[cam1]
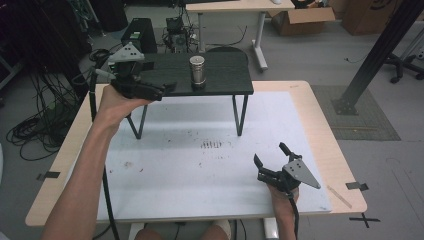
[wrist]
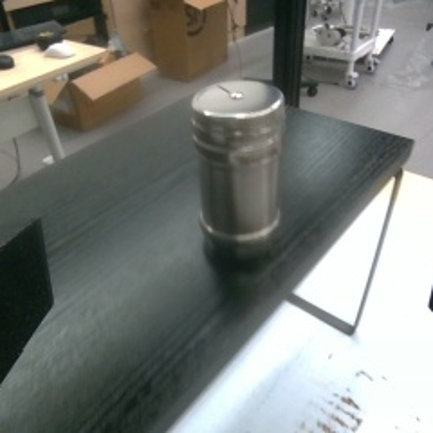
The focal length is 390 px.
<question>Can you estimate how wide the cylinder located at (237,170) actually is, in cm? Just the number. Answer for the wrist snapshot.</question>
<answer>4</answer>
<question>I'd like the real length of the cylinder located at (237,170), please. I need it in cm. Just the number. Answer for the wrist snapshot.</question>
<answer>8</answer>
